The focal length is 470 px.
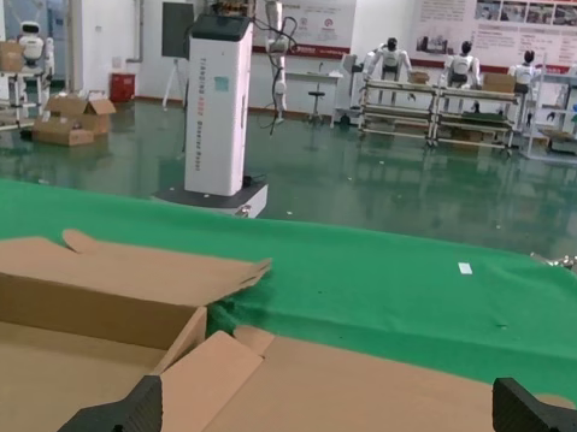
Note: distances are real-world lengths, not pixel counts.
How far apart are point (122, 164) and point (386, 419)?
408.6 cm

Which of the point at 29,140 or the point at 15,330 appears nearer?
the point at 15,330

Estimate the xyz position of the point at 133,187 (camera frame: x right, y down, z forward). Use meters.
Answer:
(-1.184, -0.223, 3.594)

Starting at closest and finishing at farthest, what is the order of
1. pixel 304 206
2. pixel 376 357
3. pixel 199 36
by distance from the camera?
pixel 376 357
pixel 199 36
pixel 304 206

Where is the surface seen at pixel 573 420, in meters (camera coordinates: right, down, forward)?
(0.075, 0.054, 0.124)

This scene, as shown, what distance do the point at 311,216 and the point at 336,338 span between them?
276.9 centimetres

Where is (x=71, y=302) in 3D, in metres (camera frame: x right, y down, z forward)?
(-0.219, 0.087, 0.480)

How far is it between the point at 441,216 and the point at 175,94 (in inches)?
184.54

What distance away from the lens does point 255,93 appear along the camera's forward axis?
6353mm

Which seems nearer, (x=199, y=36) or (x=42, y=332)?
(x=42, y=332)

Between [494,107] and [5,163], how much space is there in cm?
533.0

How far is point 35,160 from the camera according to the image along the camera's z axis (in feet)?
13.319

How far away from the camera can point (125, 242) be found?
0.709 metres

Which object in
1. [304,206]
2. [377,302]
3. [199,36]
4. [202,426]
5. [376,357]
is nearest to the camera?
[202,426]

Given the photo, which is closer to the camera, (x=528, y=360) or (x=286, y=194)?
(x=528, y=360)

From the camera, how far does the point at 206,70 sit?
8.070ft

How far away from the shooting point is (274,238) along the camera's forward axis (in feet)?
2.491

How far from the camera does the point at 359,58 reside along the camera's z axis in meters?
6.351

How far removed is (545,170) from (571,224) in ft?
6.036

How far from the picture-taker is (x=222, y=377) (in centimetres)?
39.7

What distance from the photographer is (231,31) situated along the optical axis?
239.9 centimetres

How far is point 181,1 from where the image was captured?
6.545m

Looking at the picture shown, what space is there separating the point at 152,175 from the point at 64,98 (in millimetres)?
1780
